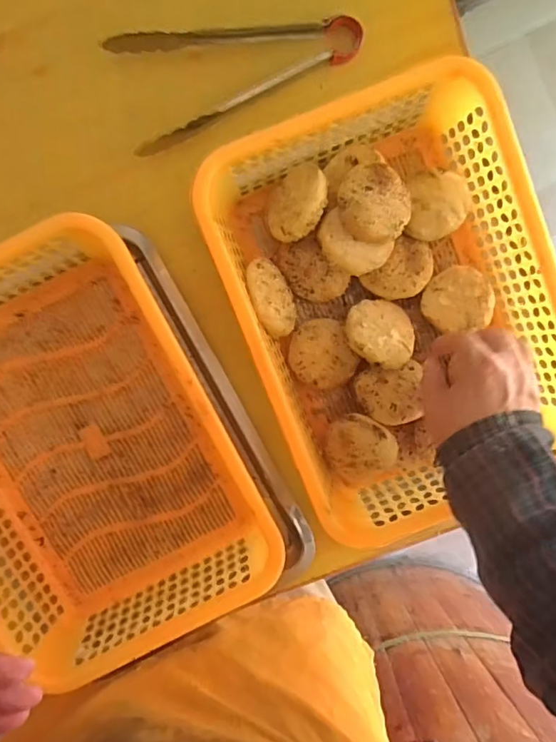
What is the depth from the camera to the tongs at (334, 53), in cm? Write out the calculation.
Opposite edges: (103, 47), (363, 31)
Actual span across the line of sight ≈ 23.5 cm
Span in pixels = √((363 - 103)² + (47 - 31)²) = 260 px
Focal length ≈ 550 px
Distance = focal length · actual span / span in pixels = 550 · 23.5 / 260 = 49.7 cm
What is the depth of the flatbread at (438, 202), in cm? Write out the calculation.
Opposite edges: (438, 172), (438, 241)
Actual span across the line of sight ≈ 6.2 cm
Span in pixels = 241 - 172 = 69 px
Distance = focal length · actual span / span in pixels = 550 · 6.2 / 69 = 49.4 cm
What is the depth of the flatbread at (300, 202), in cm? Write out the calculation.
Opposite edges: (316, 164), (278, 241)
Actual span across the line of sight ≈ 7.5 cm
Span in pixels = √((316 - 278)² + (241 - 164)²) = 86 px
Distance = focal length · actual span / span in pixels = 550 · 7.5 / 86 = 48.0 cm
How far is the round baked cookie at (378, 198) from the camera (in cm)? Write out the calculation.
Opposite edges: (373, 162), (373, 244)
Actual span across the line of sight ≈ 6.9 cm
Span in pixels = 244 - 162 = 82 px
Distance = focal length · actual span / span in pixels = 550 · 6.9 / 82 = 46.3 cm
